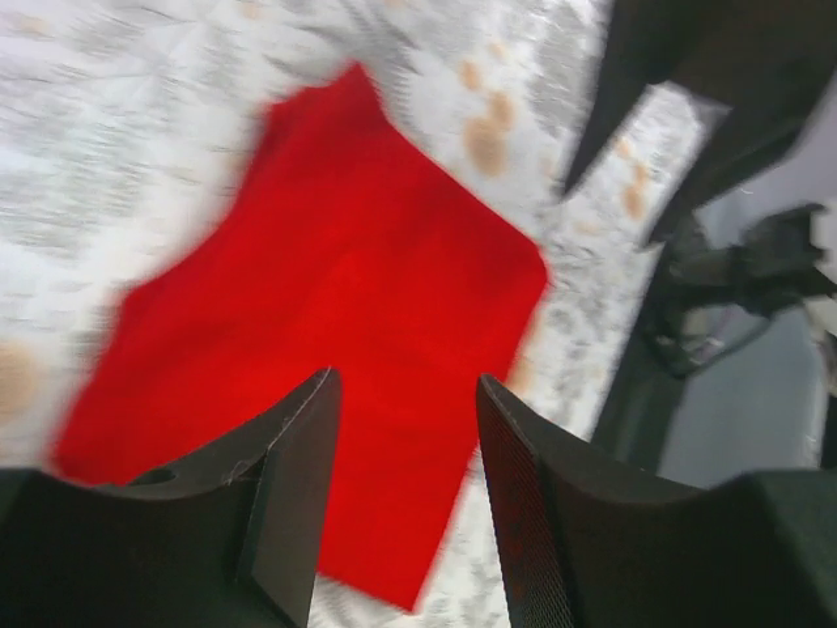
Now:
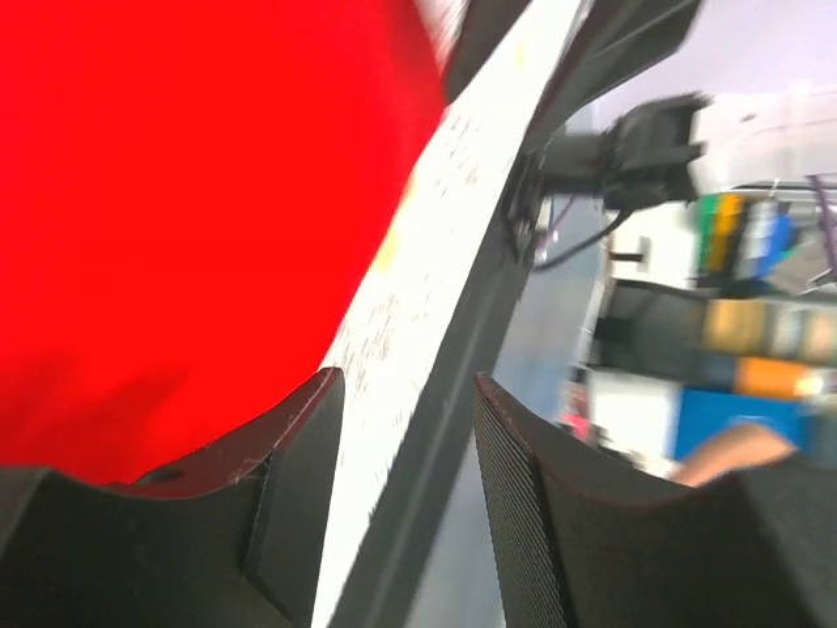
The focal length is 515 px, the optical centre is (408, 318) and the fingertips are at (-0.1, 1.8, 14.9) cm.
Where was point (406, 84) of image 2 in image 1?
[506, 272]
